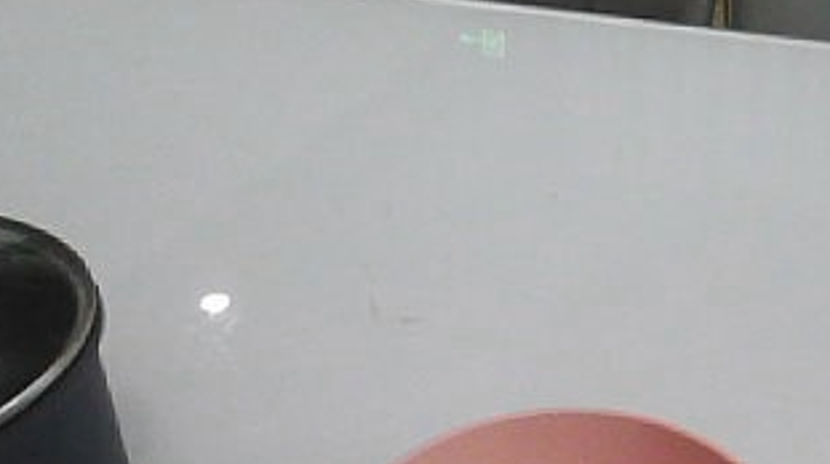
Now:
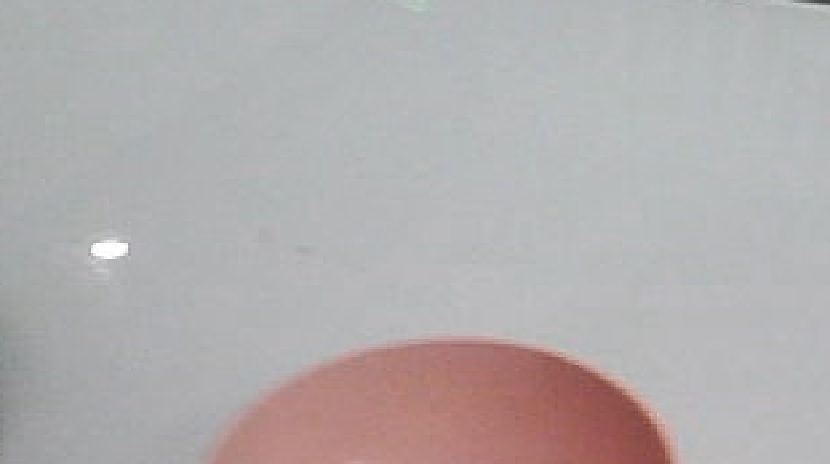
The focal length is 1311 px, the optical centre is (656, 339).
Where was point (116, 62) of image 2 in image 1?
[222, 142]
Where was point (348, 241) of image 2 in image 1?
[450, 309]
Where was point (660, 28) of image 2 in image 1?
[739, 81]
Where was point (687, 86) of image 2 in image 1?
[769, 139]
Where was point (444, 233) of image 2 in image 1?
[541, 298]
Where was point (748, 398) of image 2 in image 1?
out of view
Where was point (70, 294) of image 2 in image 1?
[193, 372]
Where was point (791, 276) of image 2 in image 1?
out of view
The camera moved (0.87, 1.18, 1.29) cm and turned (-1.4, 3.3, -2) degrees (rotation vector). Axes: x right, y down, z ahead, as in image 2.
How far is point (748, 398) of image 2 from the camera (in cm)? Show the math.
In image 1: out of view, so can't triangulate
Depth by eye ~ 50.6 cm
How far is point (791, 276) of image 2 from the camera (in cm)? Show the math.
In image 1: out of view, so can't triangulate
Depth by eye ~ 58.1 cm
